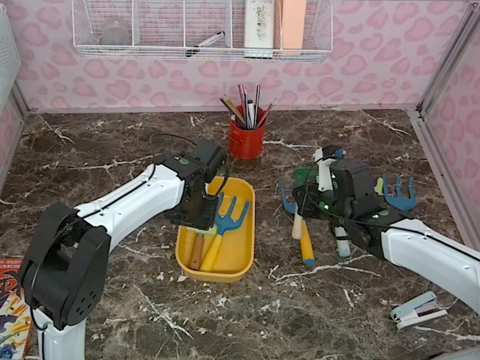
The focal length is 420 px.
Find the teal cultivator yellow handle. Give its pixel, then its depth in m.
(400, 201), 1.037 m
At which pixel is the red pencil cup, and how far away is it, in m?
(245, 135), 1.071 m
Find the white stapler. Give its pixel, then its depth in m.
(425, 308), 0.847 m
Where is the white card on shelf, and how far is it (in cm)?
(260, 7), 93.7 cm
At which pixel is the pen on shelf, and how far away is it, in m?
(219, 36), 1.007 m
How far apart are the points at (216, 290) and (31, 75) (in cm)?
77.5
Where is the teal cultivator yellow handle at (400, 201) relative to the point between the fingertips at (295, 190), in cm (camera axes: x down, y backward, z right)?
3.9, -12.5, 28.5
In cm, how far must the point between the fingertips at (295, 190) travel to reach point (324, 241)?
15.3
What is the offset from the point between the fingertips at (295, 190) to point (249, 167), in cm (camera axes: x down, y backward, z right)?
-3.9, -18.9, -8.0
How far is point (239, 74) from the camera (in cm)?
118.1
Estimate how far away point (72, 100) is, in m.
1.253
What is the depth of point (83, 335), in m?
0.600
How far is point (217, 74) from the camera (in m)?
1.183
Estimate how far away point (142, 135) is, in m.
1.184
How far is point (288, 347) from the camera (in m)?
0.824
